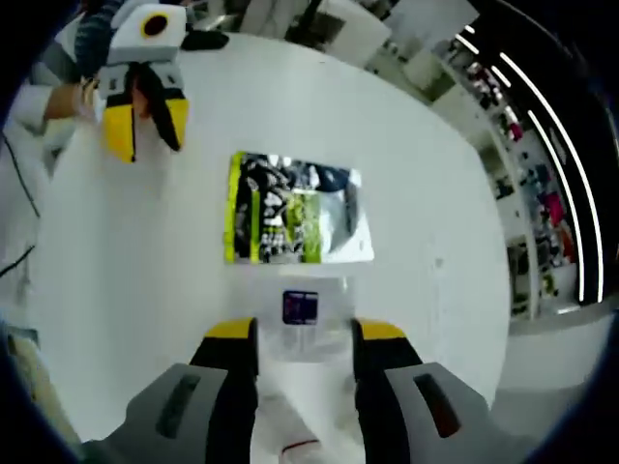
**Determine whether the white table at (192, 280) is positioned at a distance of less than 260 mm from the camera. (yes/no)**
Yes.

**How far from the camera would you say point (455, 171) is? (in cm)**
40.2

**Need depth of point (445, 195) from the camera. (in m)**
0.342

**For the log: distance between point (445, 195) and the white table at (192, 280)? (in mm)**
436

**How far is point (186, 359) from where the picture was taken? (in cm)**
13.3

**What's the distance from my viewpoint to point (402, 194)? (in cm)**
28.3

